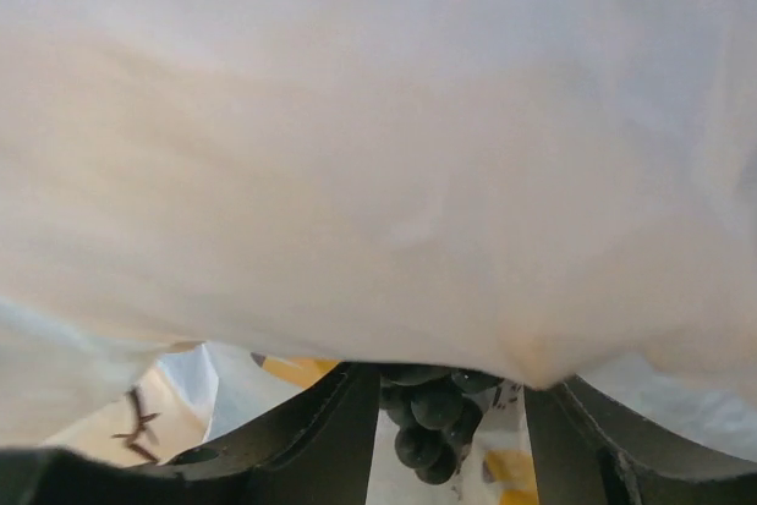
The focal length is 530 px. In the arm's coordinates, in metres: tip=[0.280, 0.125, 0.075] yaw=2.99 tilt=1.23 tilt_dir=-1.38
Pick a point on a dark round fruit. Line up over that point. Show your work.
Dark round fruit: at (417, 440)
Where the gripper would land: (451, 356)
Offset right in the image ≈ -0.012 m
Offset up in the image ≈ -0.024 m
Image right, in the arm's axes = (cos(yaw), sin(yaw)) = (cos(2.99), sin(2.99)) = (-0.989, 0.151)
Image up, in the arm's axes = (-sin(yaw), cos(yaw)) = (-0.151, -0.989)
Move = offset right × image right + offset up × image up = -0.012 × (-0.989, 0.151) + (-0.024) × (-0.151, -0.989) = (0.015, 0.022) m
Goal = tip + move = (0.280, 0.125) + (0.015, 0.022) = (0.295, 0.147) m
Length of the move = √(0.015² + 0.022²) = 0.027 m
Lined up to begin with (within 0.02 m)? 0.027 ≥ 0.02, so no
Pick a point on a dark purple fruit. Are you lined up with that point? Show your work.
Dark purple fruit: at (460, 433)
Where the gripper would land: (451, 356)
Offset right in the image ≈ -0.004 m
Offset up in the image ≈ -0.022 m
Image right, in the arm's axes = (cos(yaw), sin(yaw)) = (cos(2.99), sin(2.99)) = (-0.989, 0.151)
Image up, in the arm's axes = (-sin(yaw), cos(yaw)) = (-0.151, -0.989)
Move = offset right × image right + offset up × image up = -0.004 × (-0.989, 0.151) + (-0.022) × (-0.151, -0.989) = (0.007, 0.021) m
Goal = tip + move = (0.280, 0.125) + (0.007, 0.021) = (0.287, 0.146) m
Length of the move = √(0.007² + 0.021²) = 0.022 m
Lined up (within 0.02 m)? 0.022 ≥ 0.02, so no
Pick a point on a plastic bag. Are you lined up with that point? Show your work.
Plastic bag: at (517, 188)
Where the gripper would land: (451, 356)
Offset right in the image ≈ 0.042 m
Offset up in the image ≈ 0.031 m
Image right, in the arm's axes = (cos(yaw), sin(yaw)) = (cos(2.99), sin(2.99)) = (-0.989, 0.151)
Image up, in the arm's axes = (-sin(yaw), cos(yaw)) = (-0.151, -0.989)
Move = offset right × image right + offset up × image up = 0.042 × (-0.989, 0.151) + 0.031 × (-0.151, -0.989) = (-0.046, -0.024) m
Goal = tip + move = (0.280, 0.125) + (-0.046, -0.024) = (0.234, 0.101) m
Length of the move = √((-0.046)² + (-0.024)²) = 0.052 m
Lined up (within 0.02 m)? 0.052 ≥ 0.02, so no
